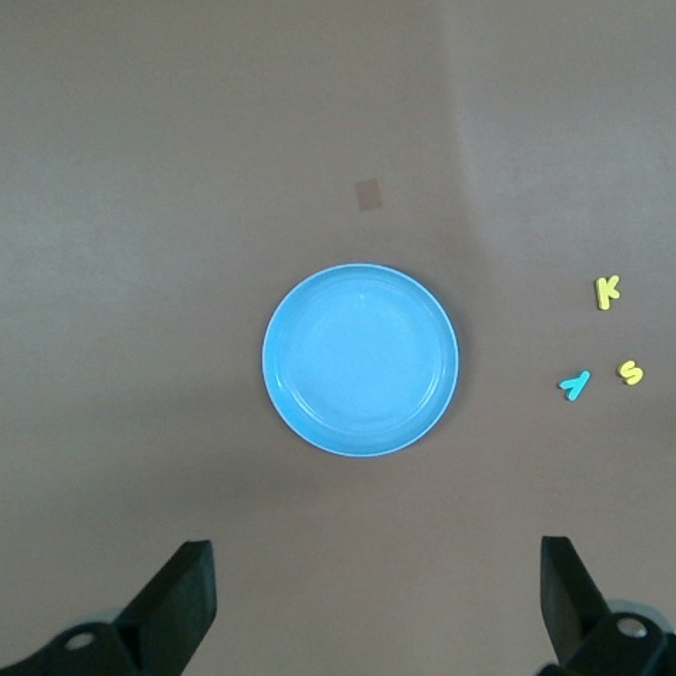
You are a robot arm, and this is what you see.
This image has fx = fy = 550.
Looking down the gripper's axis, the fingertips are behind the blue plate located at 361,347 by 41.6 cm.
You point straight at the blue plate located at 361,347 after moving 4.6 cm left and 1.8 cm up.
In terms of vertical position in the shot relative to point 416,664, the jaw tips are further up.
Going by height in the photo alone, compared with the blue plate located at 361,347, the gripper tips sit lower.
